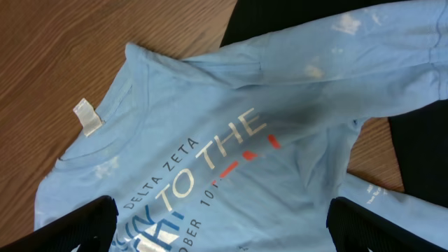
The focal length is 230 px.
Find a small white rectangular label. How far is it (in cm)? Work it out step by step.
Location: (89, 118)
Edge pixels: (77, 104), (95, 130)
Apparent size = √((95 - 77)² + (130 - 104)²) = 32 px
Actual size ≈ 4.3 cm
Distance from the camera = focal length × actual size / apparent size = 230 × 4.3 / 32 = 30.9 cm
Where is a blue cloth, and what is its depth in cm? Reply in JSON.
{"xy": [239, 118], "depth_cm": 28.0}
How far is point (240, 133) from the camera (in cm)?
27.7
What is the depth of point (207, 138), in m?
0.291
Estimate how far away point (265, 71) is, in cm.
25.4
